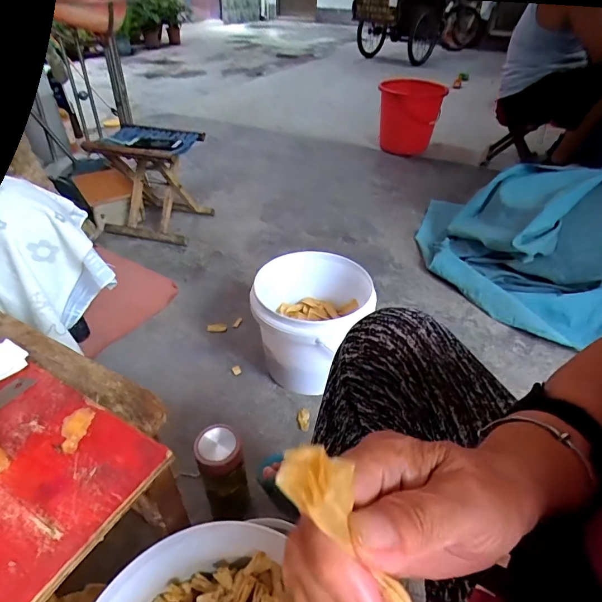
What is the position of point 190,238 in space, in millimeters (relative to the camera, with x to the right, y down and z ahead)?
(-359, -204, 1319)

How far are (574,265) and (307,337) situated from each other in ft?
2.82

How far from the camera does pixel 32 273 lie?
0.59 metres

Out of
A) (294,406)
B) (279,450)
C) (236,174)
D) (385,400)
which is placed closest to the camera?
(385,400)

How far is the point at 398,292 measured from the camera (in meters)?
1.20

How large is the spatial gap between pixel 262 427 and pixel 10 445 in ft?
1.86

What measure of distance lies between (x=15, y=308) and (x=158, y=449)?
1.519 feet

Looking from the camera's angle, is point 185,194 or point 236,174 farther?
point 236,174

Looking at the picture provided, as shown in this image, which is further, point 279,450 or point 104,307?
point 104,307

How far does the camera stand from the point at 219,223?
1.42 meters

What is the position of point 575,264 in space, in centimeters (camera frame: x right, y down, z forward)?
(76.4, -10.0, 113.4)

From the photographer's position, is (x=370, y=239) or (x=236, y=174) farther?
(x=236, y=174)

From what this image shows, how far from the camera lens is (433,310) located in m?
1.17

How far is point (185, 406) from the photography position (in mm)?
855

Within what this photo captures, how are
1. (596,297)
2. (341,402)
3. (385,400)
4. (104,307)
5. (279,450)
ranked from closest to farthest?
(385,400) < (341,402) < (279,450) < (596,297) < (104,307)

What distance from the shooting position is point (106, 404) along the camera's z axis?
1.130 ft

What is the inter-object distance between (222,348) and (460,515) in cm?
88.4

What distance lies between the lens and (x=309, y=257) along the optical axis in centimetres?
94.9

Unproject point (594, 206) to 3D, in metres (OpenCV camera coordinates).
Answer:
(0.836, -0.268, 1.159)

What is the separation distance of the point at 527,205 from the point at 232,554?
120.3cm

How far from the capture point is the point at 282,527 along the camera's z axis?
0.53m

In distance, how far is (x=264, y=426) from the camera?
0.83 meters

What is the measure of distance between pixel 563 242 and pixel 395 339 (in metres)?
1.01
